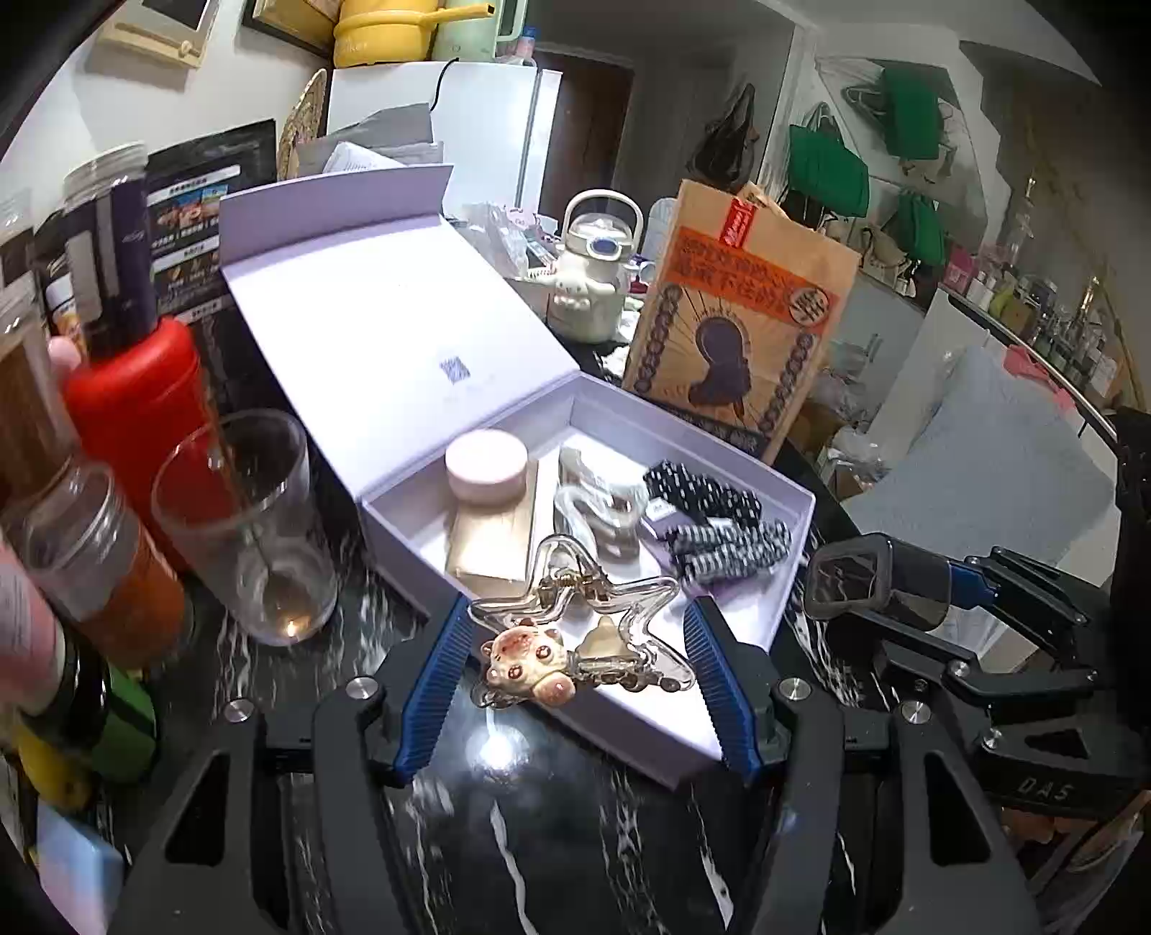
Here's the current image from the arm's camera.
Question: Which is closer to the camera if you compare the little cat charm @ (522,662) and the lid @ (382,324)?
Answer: The little cat charm.

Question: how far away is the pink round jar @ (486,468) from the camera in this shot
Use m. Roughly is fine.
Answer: ~0.25 metres.

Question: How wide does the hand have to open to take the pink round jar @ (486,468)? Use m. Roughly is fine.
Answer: ~0.05 metres.

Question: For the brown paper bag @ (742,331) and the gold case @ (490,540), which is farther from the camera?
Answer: The brown paper bag.

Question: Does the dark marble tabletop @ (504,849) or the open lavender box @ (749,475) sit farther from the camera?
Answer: The open lavender box.

